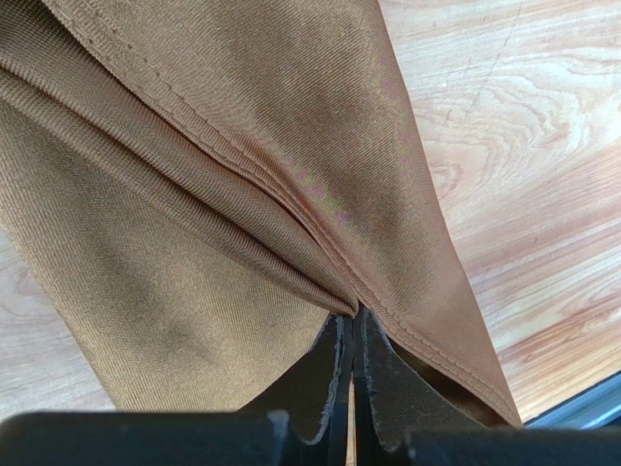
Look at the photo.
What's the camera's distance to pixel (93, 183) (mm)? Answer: Maybe 126 millimeters.
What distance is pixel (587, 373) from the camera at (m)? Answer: Close to 0.279 meters.
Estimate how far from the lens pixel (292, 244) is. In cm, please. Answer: I'd estimate 14.2 centimeters.
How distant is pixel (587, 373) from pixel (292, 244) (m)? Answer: About 0.229 meters, straight-line.
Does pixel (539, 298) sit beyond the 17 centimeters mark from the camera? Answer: Yes.
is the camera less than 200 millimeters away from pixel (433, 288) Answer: Yes.
